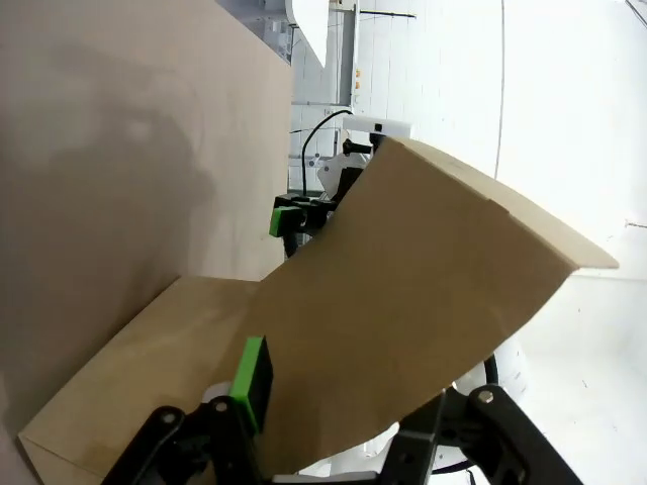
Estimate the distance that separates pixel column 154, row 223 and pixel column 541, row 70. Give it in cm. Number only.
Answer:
442
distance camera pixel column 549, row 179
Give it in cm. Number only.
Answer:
360
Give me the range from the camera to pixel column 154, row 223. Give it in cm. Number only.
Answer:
28
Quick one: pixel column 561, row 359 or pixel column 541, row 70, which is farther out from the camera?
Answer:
pixel column 561, row 359
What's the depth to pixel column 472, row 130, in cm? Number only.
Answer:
363
